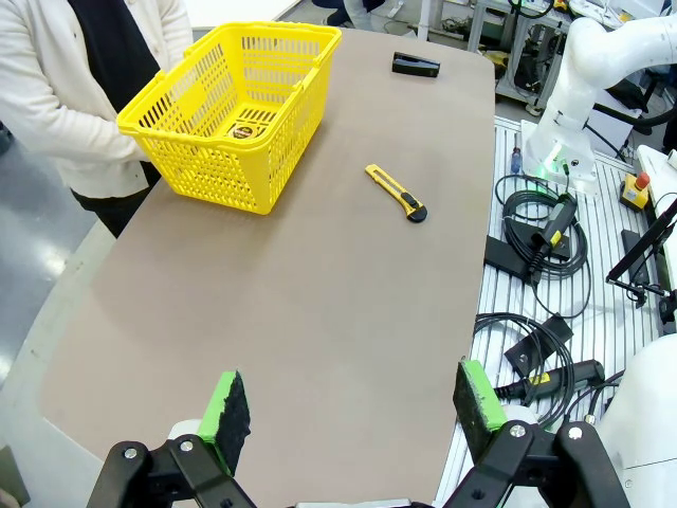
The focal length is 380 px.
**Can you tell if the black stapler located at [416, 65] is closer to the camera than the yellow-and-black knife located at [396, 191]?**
no

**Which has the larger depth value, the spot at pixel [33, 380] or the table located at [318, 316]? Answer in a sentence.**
Of the spot at pixel [33, 380] and the table located at [318, 316], the one farther from the camera is the spot at pixel [33, 380].

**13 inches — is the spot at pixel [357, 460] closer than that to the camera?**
no

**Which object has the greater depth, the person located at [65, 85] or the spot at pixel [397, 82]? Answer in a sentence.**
Looking at the person located at [65, 85] and the spot at pixel [397, 82], the one further back is the spot at pixel [397, 82].

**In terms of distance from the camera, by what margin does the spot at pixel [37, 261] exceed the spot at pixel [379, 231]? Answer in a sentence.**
The extra depth of the spot at pixel [37, 261] over the spot at pixel [379, 231] is 40.6 inches.

